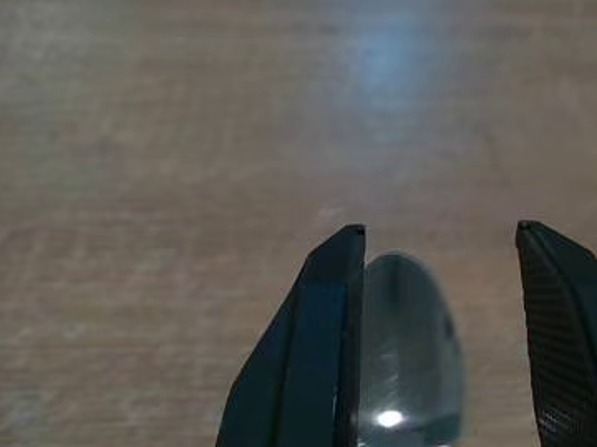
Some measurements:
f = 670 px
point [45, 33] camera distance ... 13.2 inches
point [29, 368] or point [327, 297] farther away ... point [29, 368]
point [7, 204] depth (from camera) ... 10.1 inches
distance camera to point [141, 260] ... 9.4 inches
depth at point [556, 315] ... 3.3 inches
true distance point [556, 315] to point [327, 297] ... 1.2 inches
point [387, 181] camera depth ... 10.3 inches
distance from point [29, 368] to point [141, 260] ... 1.9 inches
